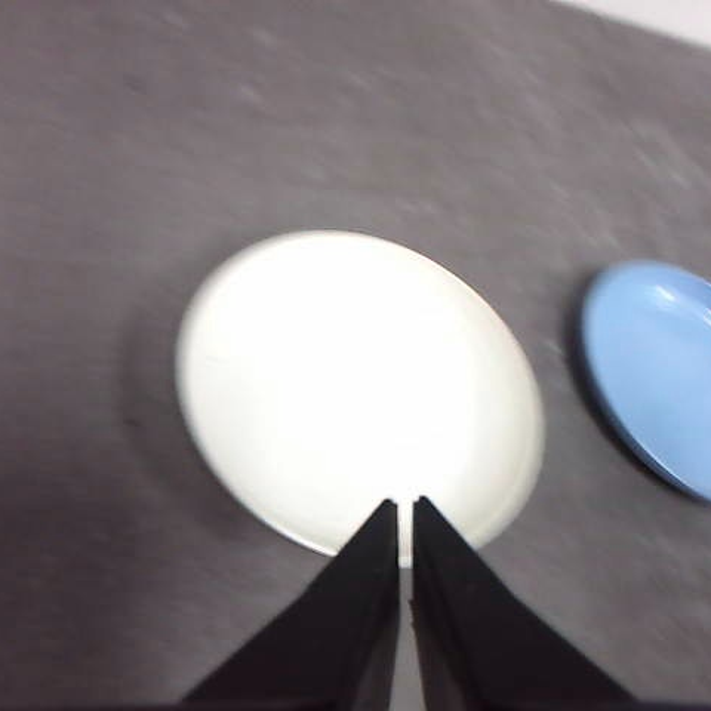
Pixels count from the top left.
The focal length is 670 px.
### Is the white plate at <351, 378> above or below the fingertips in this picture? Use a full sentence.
In the picture, the white plate at <351, 378> is above the fingertips.

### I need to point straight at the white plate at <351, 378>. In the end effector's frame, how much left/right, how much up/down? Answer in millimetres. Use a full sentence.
The sideways and vertical offset from the gripper's axis to the white plate at <351, 378> is 33 millimetres to the left and 76 millimetres down.

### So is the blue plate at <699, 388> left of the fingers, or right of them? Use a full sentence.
For alignment with the blue plate at <699, 388>, the direction of travel is right.

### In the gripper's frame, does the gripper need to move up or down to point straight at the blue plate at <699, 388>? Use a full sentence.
In the end effector's frame, pointing straight at the blue plate at <699, 388> requires the gripper to move down.

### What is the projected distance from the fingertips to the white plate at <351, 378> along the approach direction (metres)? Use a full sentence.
Along the gripper's pointing direction, the white plate at <351, 378> lies ahead of the fingertips by 0.251 metres.

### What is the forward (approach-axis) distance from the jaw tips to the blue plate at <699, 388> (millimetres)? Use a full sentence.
In the pointing direction, the distance still to close between the jaws and the blue plate at <699, 388> is 353 millimetres.

